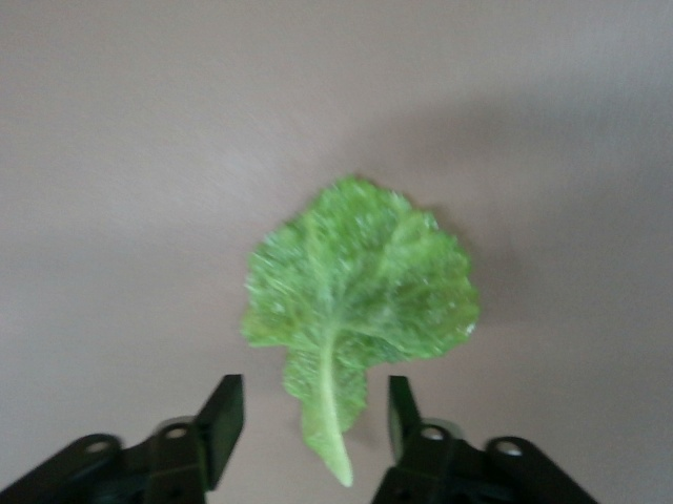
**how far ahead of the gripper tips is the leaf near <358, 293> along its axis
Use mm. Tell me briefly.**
59 millimeters along the approach axis.

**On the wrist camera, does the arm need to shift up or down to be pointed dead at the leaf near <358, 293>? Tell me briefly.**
Up.

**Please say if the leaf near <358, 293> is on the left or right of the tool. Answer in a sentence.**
I'm going with right.

